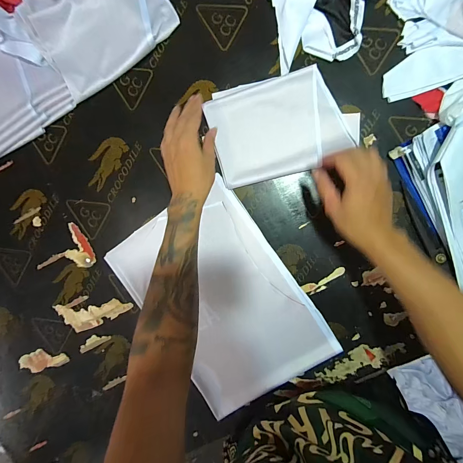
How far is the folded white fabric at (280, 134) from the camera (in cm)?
48.8
